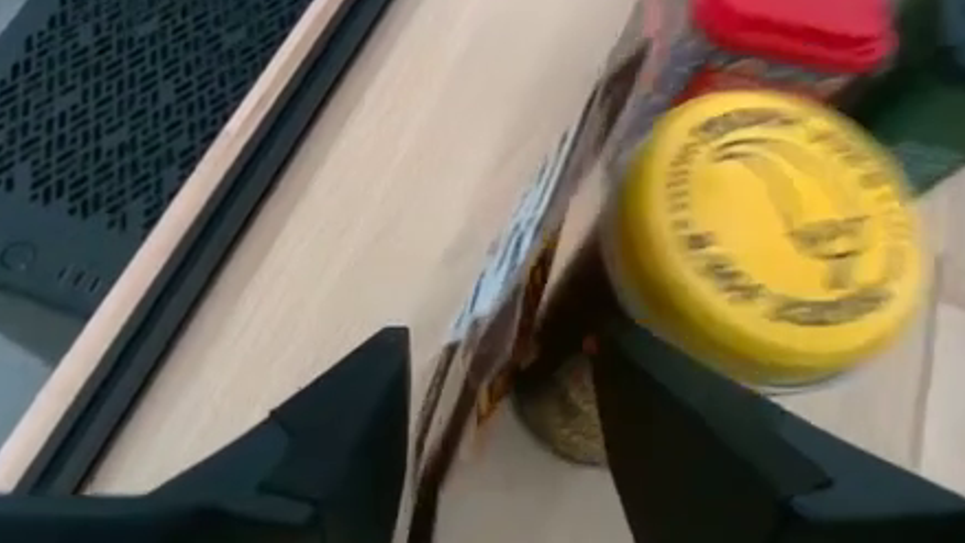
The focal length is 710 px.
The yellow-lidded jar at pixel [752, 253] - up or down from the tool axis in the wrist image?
Up.
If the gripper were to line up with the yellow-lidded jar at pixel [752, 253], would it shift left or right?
Right.
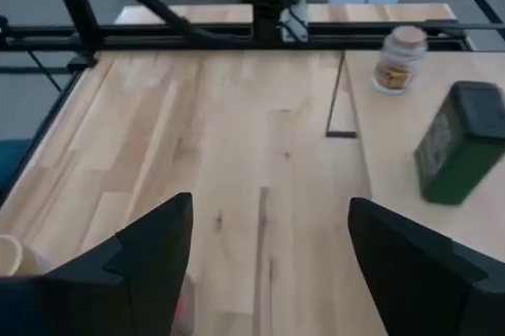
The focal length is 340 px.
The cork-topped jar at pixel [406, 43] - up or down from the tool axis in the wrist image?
Up.
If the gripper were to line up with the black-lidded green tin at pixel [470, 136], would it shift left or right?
Right.
